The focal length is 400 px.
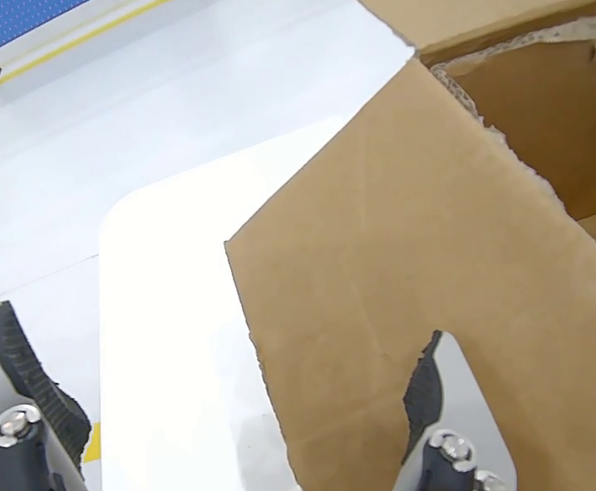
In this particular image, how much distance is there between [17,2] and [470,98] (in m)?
2.894

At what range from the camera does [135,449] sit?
0.807 ft

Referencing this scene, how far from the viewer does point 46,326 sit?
1136 mm

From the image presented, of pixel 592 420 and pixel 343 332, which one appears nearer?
pixel 592 420

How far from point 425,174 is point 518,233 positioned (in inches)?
1.57

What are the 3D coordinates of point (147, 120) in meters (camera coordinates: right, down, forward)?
(-0.628, -0.530, 1.692)

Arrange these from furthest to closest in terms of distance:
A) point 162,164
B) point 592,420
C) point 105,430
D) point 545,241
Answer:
point 162,164 > point 105,430 > point 545,241 > point 592,420

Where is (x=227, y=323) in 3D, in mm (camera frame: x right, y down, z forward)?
(-53, 59, 298)

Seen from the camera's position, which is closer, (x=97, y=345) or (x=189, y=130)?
(x=97, y=345)

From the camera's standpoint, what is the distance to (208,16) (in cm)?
212.4

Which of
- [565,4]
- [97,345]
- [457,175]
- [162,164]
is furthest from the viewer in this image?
[162,164]

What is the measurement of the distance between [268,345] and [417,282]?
0.068 meters

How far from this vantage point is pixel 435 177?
15.2cm

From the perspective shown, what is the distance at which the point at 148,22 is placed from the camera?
7.296 feet

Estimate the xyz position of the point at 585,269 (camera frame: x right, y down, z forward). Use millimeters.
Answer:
(78, 7, 119)

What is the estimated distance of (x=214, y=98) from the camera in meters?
1.687

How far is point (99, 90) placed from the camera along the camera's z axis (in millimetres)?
1913

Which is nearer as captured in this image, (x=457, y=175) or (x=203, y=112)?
(x=457, y=175)

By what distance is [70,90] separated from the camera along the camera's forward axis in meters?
1.983

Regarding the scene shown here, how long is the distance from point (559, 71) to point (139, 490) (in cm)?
32.3

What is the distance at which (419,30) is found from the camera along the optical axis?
0.622 ft

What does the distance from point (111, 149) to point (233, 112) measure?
0.521m

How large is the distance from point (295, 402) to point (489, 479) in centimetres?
8.5
